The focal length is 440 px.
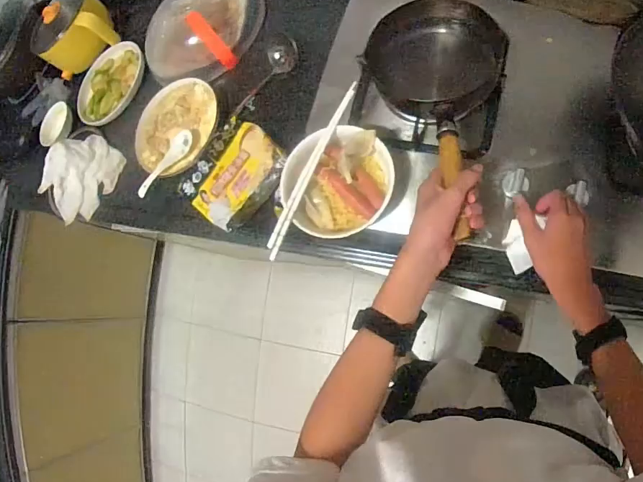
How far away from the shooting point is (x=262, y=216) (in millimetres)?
683

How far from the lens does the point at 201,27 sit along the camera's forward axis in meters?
0.678

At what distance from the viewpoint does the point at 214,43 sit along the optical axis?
0.682 m

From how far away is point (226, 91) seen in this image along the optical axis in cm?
75.1

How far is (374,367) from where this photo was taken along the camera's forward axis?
0.418m

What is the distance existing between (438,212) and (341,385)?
0.200 meters

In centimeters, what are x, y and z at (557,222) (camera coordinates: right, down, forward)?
(28.2, -2.6, 47.9)

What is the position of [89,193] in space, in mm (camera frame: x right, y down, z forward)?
(-456, -96, 759)

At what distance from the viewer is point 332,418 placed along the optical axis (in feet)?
1.277

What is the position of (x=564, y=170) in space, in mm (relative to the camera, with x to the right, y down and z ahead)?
(341, -110, 562)

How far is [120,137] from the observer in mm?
924

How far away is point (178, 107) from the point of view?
72.7 centimetres

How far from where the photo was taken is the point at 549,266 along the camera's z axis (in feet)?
1.526
